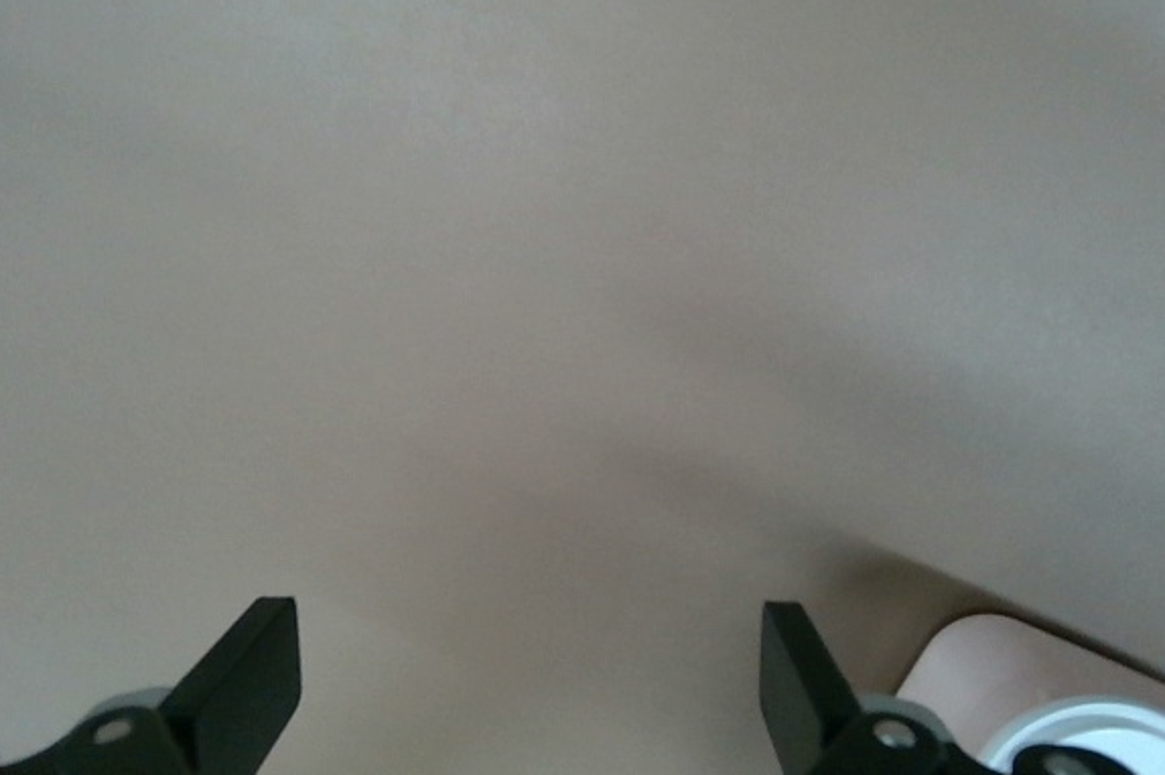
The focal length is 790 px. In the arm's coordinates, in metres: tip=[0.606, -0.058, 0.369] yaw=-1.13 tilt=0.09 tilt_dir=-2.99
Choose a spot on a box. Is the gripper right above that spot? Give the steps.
Box: at (1058, 702)
Going straight down, the gripper lands at: (577, 340)
Offset right in the picture ≈ 0.259 m
Offset up in the picture ≈ -0.177 m
Picture right, in the arm's axes = (cos(yaw), sin(yaw)) = (cos(-1.13), sin(-1.13)) = (0.427, -0.904)
Picture up, in the arm's axes = (-sin(yaw), cos(yaw)) = (0.904, 0.427)
Move = offset right × picture right + offset up × picture up = 0.259 × (0.427, -0.904) + (-0.177) × (0.904, 0.427) = (-0.049, -0.310) m
Target = tip + move = (0.606, -0.058) + (-0.049, -0.310) = (0.557, -0.368) m
Length of the move = √((-0.049)² + (-0.310)²) = 0.314 m
Lined up (within 0.02 m)? 0.314 ≥ 0.02, so no
